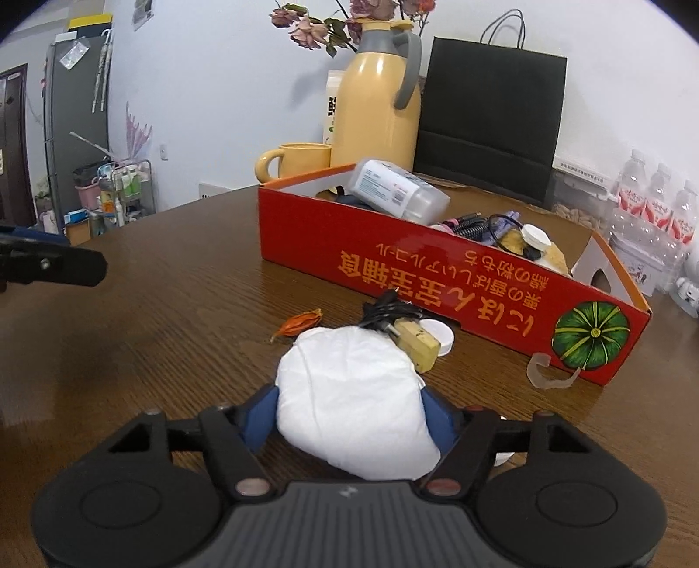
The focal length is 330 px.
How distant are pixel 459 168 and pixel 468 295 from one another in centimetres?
40.1

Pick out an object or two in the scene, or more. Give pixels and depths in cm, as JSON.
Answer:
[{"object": "plug", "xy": [415, 341], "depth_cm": 18.9}, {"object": "box", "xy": [437, 279], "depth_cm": 22.3}, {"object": "cloth", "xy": [354, 393], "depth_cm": 13.3}, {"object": "bottle", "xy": [397, 187], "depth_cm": 27.0}]

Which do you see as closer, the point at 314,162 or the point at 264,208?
the point at 264,208

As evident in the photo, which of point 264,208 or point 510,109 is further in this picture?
point 510,109

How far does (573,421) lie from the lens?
0.166 m

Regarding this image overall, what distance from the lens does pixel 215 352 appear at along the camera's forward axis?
193 mm

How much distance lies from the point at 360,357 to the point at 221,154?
1.194 meters

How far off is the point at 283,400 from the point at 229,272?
183 mm

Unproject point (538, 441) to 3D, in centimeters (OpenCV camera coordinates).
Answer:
(4.9, 3.3, 6.9)

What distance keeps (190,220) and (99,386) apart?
294mm

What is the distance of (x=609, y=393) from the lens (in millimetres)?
187

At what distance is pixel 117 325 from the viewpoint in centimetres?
20.3

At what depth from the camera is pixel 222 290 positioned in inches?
9.93

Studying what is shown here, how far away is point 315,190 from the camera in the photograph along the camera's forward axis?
0.331m

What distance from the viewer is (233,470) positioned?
0.060 metres

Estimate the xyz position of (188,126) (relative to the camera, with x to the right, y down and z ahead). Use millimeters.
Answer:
(-694, -806, 1097)

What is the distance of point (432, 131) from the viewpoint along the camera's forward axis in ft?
1.683
